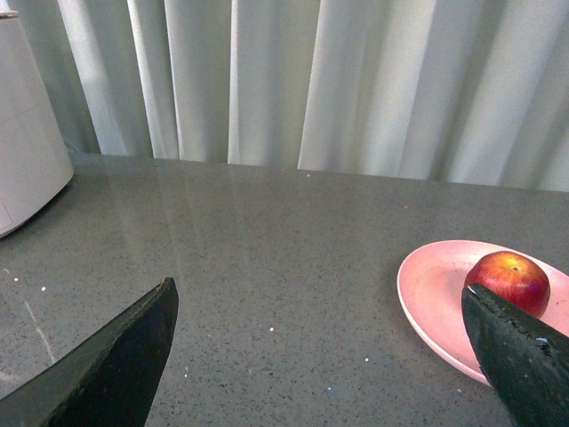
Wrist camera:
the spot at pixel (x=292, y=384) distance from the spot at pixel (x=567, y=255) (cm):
44.1
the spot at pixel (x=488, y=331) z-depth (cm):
8.7
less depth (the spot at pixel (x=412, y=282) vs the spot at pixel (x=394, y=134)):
spot at pixel (x=412, y=282)
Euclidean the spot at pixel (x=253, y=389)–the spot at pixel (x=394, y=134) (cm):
52.5
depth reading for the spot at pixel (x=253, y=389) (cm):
32.8
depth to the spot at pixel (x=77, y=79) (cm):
74.4
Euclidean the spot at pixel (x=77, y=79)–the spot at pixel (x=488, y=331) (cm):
87.9
